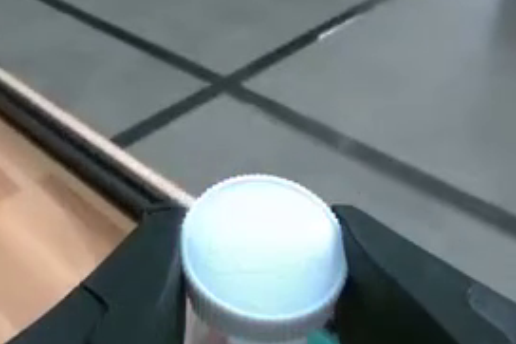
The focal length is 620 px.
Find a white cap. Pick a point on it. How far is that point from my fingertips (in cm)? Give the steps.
Where the fingertips would meet: pixel (271, 237), depth ≈ 10.9 cm
White cap: pixel (260, 242), depth ≈ 9.1 cm
Forward = object depth - fingertip depth = 9.1 - 10.9 = -1.8 cm
Right of the fingertips ≈ -0.3 cm
Down from the fingertips ≈ -0.2 cm
Distance = √(forward² + right² + down²) = √((-1.8)² + (-0.3)² + (-0.2)²) = 1.8 cm
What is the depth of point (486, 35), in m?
2.32
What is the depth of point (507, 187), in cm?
163.6
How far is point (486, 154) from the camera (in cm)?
175.0
